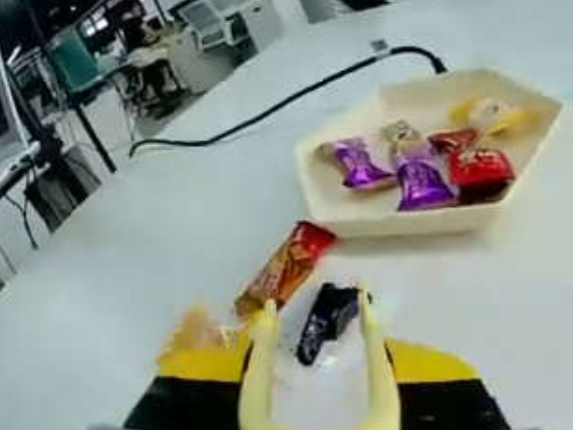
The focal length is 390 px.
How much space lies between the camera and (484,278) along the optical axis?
19.1cm

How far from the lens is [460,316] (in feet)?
0.595

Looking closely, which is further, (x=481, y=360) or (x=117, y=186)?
(x=117, y=186)

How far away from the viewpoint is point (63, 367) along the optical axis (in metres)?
0.278

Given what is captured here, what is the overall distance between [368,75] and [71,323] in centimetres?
46.8

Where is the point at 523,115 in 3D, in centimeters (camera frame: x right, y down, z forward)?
(17.7, -7.1, 24.6)

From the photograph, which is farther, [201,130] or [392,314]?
[201,130]

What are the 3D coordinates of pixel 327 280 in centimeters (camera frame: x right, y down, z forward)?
(2.5, 4.2, 24.4)

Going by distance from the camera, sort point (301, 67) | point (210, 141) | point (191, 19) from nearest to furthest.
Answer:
point (210, 141), point (301, 67), point (191, 19)

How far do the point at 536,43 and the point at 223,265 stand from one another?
1.429 ft

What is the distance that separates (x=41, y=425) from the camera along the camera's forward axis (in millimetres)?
231

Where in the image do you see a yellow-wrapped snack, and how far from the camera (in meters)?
(193, 330), 0.240 meters

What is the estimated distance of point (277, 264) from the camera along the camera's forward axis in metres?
0.260

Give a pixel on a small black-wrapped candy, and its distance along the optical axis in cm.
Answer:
[327, 319], 20.5 cm

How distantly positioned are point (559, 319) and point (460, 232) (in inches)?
3.46

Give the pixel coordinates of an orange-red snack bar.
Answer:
(286, 267)

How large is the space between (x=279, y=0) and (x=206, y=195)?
3.115m

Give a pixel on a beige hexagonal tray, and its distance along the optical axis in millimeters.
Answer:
(377, 219), 225 millimeters

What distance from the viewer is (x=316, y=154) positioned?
32.9cm

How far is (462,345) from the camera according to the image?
169 millimetres

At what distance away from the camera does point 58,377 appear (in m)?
0.271
